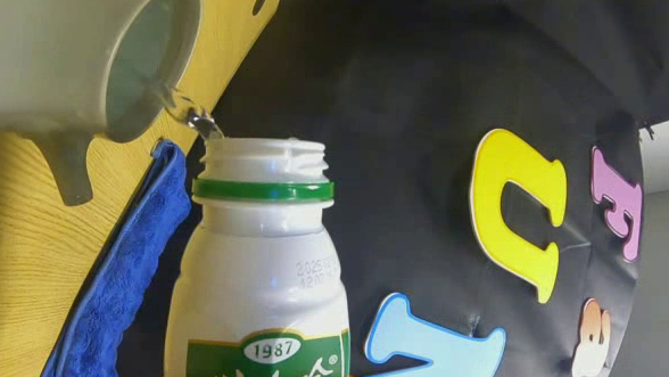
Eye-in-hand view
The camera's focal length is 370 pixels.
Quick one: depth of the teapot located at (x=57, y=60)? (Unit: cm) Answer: 6.6
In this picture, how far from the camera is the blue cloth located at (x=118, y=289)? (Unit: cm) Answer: 32.4
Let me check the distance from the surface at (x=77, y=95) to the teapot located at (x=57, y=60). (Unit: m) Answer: 0.012
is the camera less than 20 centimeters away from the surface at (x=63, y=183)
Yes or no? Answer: yes
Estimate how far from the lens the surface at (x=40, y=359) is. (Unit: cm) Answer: 21.4
